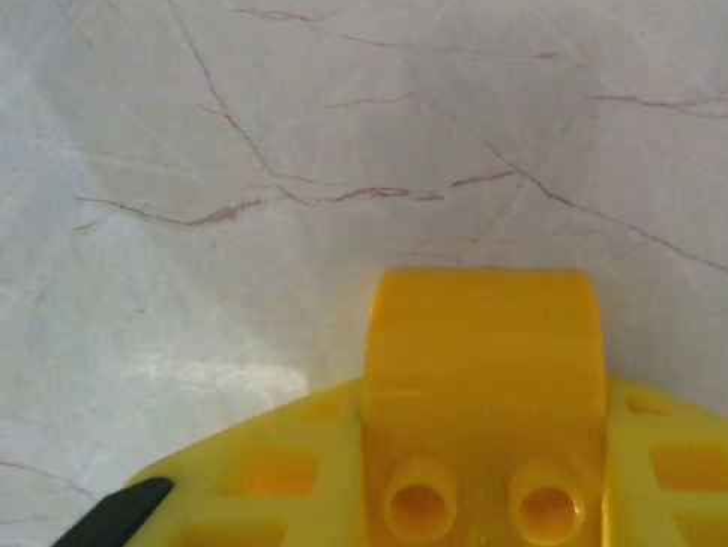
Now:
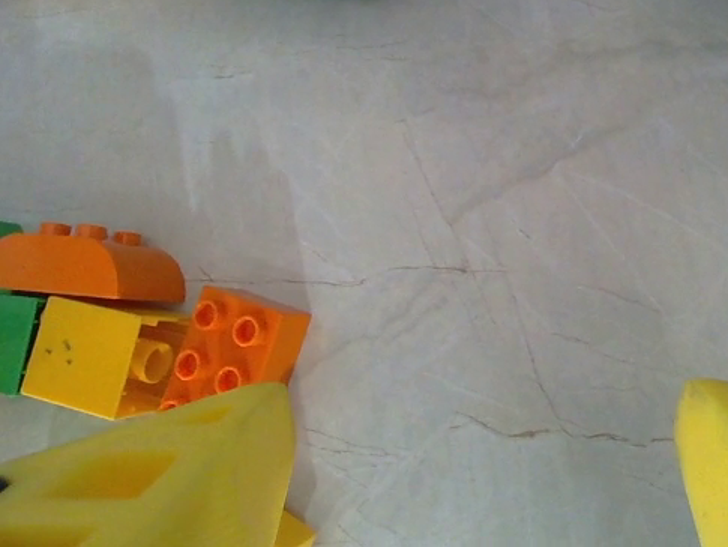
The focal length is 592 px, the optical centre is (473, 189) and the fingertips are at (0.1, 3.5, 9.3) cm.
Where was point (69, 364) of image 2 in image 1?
out of view
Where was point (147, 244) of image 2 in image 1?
out of view
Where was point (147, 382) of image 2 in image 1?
out of view
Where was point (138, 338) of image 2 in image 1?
out of view
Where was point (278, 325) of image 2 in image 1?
out of view
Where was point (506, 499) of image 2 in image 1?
[207, 331]
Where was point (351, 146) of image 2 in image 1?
out of view
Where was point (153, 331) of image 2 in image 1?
out of view
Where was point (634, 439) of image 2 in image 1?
[420, 189]
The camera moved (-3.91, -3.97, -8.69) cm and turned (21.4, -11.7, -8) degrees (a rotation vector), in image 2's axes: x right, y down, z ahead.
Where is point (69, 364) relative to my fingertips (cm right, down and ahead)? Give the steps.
In image 1: out of view, so can't triangulate
Estimated depth ~ 18.5 cm
Right of the camera ~ -12.8 cm
Down from the camera ~ 5.5 cm
Offset = (right, down, depth) - fingertips = (-12.8, 5.5, 18.5) - (0.1, 3.5, 9.3) = (-12.9, 2.0, 9.2) cm
Is that point where the fingertips would close? no
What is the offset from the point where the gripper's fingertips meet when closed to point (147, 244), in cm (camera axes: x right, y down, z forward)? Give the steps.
In image 1: out of view, so can't triangulate
Estimated depth ~ 22.5 cm
Right of the camera = (x - centre x) * depth / focal length = (147 - 473) * 22.5 / 592 = -12.4 cm
Down from the camera = (y - centre y) * depth / focal length = (244 - 189) * 22.5 / 592 = 2.1 cm
Offset = (right, down, depth) - fingertips = (-12.4, 2.1, 22.5) - (0.1, 3.5, 9.3) = (-12.5, -1.4, 13.2) cm
Is that point where the fingertips would close? no
